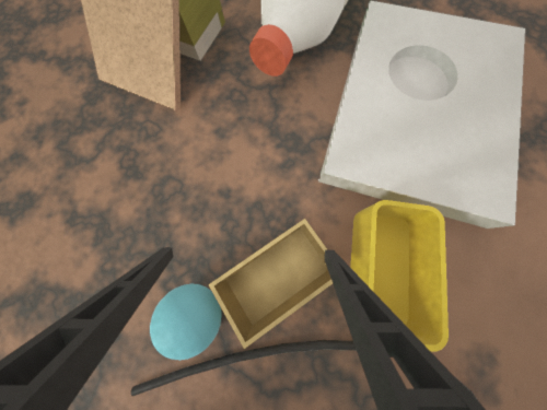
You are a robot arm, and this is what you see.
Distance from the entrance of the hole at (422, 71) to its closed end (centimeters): 1.0 cm
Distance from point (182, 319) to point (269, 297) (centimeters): 5.7 cm
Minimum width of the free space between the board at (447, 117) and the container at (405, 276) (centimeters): 0.9 cm
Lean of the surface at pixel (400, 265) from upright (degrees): 90 deg
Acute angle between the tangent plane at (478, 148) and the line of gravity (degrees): 90 deg
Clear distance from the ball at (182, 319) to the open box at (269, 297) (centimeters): 0.4 cm
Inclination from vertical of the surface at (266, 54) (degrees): 0 deg
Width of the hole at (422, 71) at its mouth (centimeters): 5.2 cm
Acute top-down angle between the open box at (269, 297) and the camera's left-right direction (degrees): 34 deg
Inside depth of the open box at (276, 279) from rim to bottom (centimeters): 2.8 cm
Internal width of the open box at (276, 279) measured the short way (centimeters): 3.5 cm
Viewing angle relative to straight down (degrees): 13 deg
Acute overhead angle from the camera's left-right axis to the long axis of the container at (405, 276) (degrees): 81 deg
